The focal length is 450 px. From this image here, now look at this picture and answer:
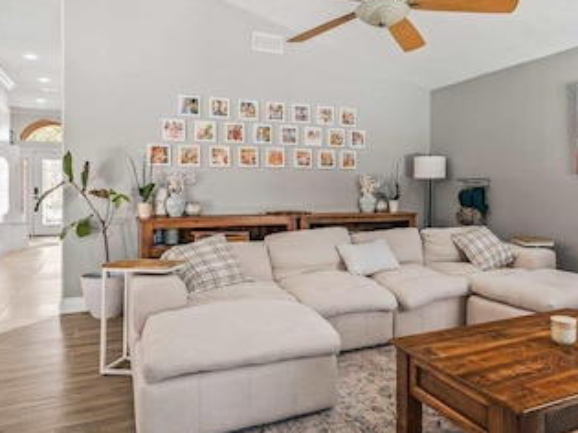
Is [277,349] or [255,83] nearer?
[277,349]

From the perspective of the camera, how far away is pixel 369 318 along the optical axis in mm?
3270

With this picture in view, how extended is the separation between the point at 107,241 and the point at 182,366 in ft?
9.22

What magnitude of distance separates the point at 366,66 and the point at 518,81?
6.02 feet

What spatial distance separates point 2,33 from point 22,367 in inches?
202

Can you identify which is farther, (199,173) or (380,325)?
(199,173)

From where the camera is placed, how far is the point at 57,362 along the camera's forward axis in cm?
334

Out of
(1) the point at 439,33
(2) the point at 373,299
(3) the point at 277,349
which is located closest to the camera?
(3) the point at 277,349

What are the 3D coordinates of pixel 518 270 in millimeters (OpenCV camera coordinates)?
(2013, 466, 3683)

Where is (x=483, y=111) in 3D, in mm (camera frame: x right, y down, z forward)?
(2282, -1226, 4888)

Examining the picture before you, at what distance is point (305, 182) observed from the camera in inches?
210

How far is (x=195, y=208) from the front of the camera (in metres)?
4.74

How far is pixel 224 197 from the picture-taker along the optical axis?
5.06 m

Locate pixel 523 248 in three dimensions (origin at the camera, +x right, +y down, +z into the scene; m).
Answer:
(2.21, 0.29, 3.93)

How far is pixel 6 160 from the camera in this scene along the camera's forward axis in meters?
9.11

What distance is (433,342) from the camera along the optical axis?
6.87ft

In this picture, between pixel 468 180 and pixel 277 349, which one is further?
pixel 468 180

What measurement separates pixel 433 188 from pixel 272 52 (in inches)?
105

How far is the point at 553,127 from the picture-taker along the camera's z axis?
161 inches

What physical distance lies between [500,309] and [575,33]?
2.55m

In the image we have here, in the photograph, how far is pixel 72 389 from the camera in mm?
2894

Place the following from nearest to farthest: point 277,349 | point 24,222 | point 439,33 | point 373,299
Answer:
point 277,349 < point 373,299 < point 439,33 < point 24,222

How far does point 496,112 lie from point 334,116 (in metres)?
1.87
